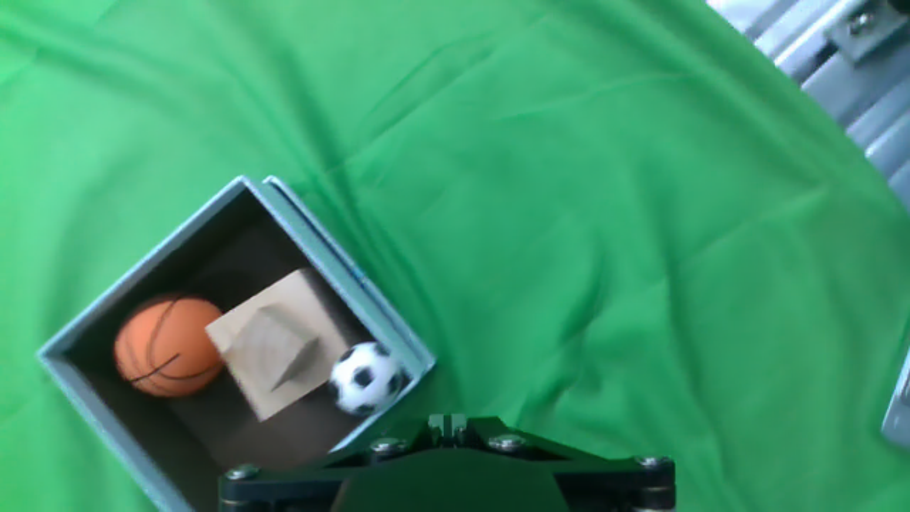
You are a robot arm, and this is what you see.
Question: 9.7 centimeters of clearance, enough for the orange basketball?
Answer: Yes.

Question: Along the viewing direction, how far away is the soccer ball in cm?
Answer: 31.6

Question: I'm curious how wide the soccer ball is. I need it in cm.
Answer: 3.5

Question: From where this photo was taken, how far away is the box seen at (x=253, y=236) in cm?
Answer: 41.0

